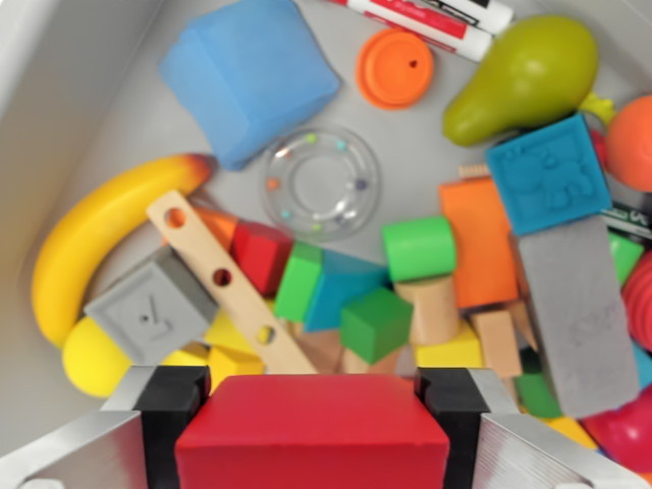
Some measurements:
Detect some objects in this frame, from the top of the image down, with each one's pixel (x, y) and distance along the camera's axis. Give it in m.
- red marker: [452, 35], 0.328 m
- orange plastic cap: [395, 68], 0.320 m
- green toy pear: [539, 71], 0.294 m
- blue cube: [550, 176], 0.296 m
- wooden strip with holes: [175, 219], 0.349 m
- orange wooden block: [223, 225], 0.355 m
- yellow toy banana: [69, 256], 0.349 m
- orange wooden block: [485, 273], 0.369 m
- gray rectangular block: [571, 286], 0.315 m
- gray rectangular block: [158, 307], 0.316 m
- orange wooden block: [435, 320], 0.360 m
- orange wooden block: [522, 321], 0.379 m
- orange wooden block: [495, 331], 0.357 m
- orange wooden block: [324, 349], 0.381 m
- orange wooden block: [351, 363], 0.388 m

